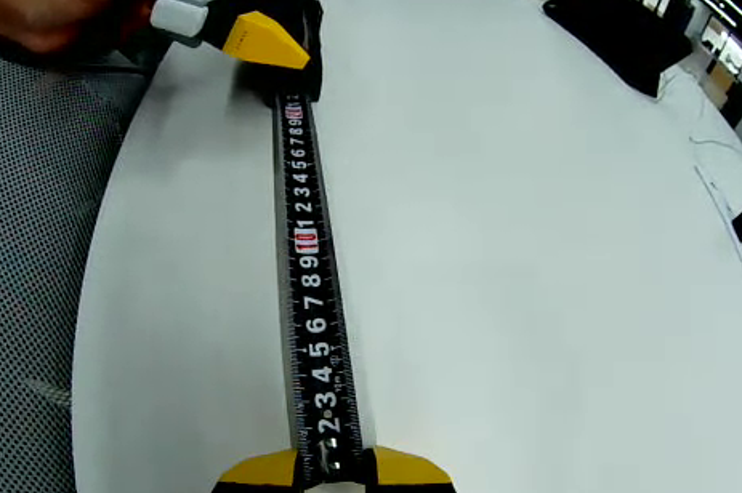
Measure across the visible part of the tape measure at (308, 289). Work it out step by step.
Physical size ≈ 2.2 cm
Endpoints: (282, 293), (338, 285)
Size in pixels = √((338 - 282)² + (293 - 285)²) = 57 px
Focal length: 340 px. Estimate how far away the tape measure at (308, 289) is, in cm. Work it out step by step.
Depth = focal length × physical size / size in pixels = 340 × 2.2 / 57 = 13.1 cm
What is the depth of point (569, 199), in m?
0.17
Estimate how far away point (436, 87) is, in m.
0.21
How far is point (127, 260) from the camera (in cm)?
16.5
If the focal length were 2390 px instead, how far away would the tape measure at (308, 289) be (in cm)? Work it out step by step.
Depth = focal length × physical size / size in pixels = 2390 × 2.2 / 57 = 92.2 cm
